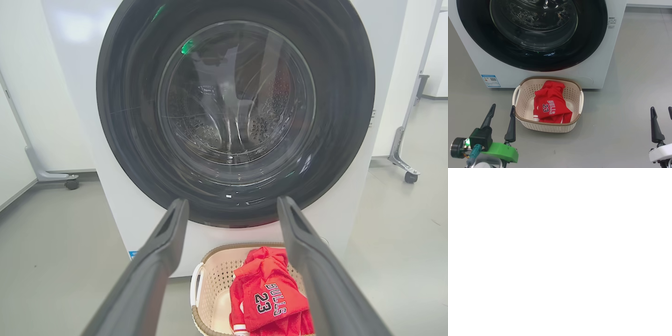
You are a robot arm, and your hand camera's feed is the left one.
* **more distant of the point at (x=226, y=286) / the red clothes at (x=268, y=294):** the point at (x=226, y=286)
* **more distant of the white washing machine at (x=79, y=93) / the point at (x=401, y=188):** the point at (x=401, y=188)
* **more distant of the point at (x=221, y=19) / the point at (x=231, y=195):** the point at (x=231, y=195)
